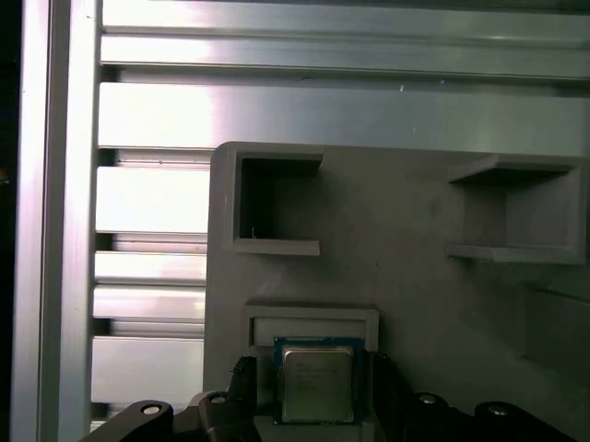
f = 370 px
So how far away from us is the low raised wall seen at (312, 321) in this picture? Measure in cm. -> The low raised wall seen at (312, 321) is at a depth of 15.5 centimeters.
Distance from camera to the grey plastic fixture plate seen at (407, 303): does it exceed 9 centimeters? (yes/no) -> Yes.
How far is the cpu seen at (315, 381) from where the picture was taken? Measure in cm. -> From the viewpoint of this photo, the cpu seen at (315, 381) is 15.0 centimeters away.
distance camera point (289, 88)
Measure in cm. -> Measured from the camera, point (289, 88) is 17.1 centimeters away.
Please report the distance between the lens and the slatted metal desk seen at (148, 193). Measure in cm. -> Measured from the camera, the slatted metal desk seen at (148, 193) is 17.0 centimeters away.
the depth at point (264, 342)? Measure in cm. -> The camera sees point (264, 342) at a depth of 15.4 centimeters.
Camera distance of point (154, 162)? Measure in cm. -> The estimated depth of point (154, 162) from the camera is 17.4 centimeters.
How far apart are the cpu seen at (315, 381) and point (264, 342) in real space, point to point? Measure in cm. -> Taking depth into account, the cpu seen at (315, 381) and point (264, 342) are 2.7 centimeters apart.
